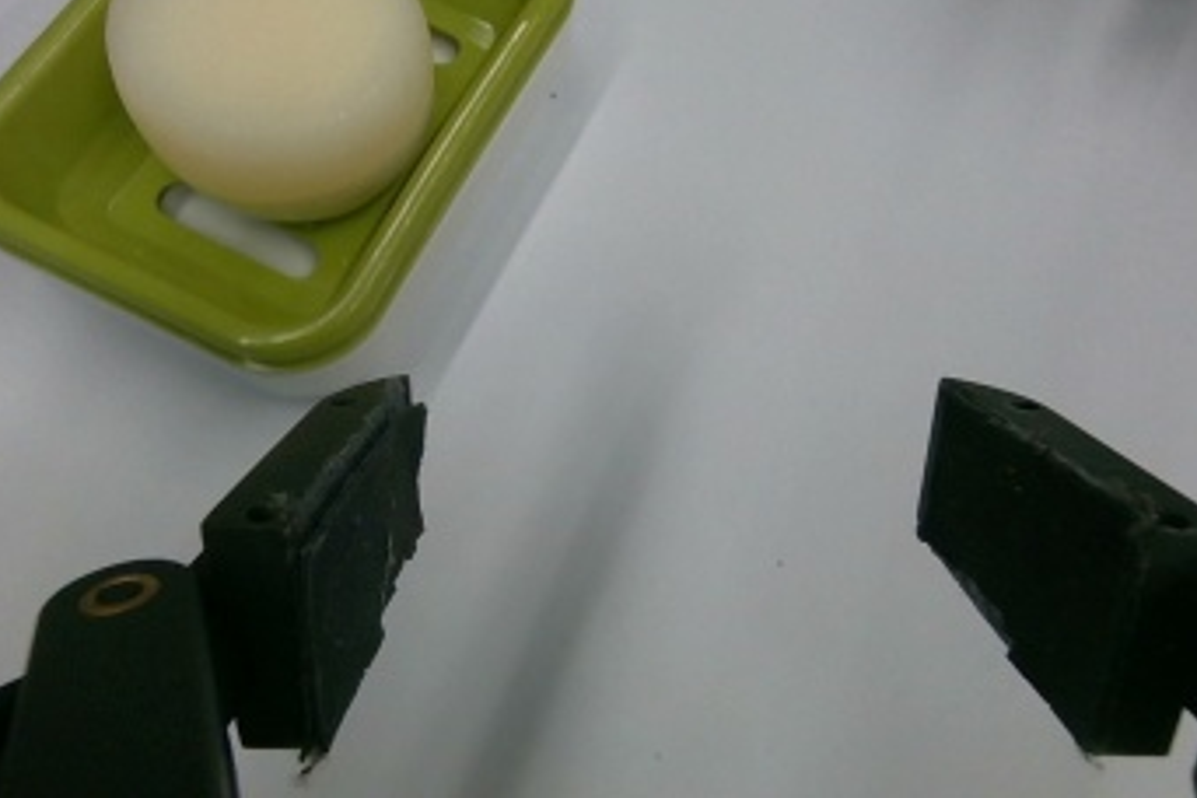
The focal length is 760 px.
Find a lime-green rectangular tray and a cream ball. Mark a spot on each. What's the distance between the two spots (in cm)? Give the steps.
Lime-green rectangular tray: pixel (61, 180), depth ≈ 17.2 cm
Cream ball: pixel (267, 50), depth ≈ 15.3 cm
Gap across the image ≈ 5.9 cm
Depth gap = 17.2 - 15.3 = 1.9 cm
Total distance = √(gap across the image² + depth gap²) = √(5.9² + 1.9²) = 6.2 cm
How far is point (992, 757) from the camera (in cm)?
18.0
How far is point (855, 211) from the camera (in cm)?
21.5
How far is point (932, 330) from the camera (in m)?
0.208
